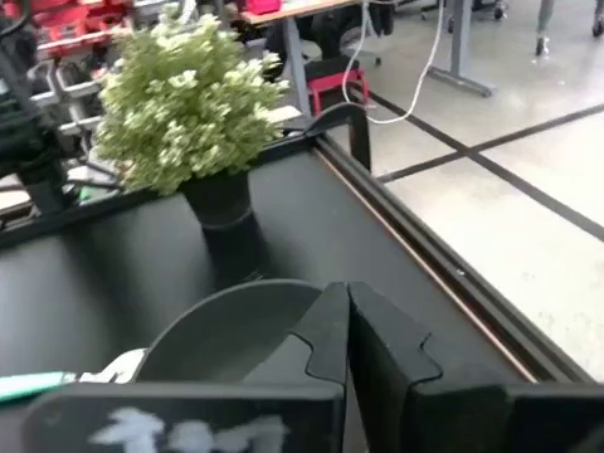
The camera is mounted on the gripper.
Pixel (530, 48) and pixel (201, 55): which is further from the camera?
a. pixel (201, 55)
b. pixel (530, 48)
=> b
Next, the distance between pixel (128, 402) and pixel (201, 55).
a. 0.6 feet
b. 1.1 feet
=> b
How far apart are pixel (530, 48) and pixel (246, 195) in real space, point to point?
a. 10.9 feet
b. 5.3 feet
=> a
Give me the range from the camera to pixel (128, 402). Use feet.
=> 0.1 feet
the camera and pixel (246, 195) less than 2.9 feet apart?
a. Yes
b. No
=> a
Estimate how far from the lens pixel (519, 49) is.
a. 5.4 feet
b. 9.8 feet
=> b
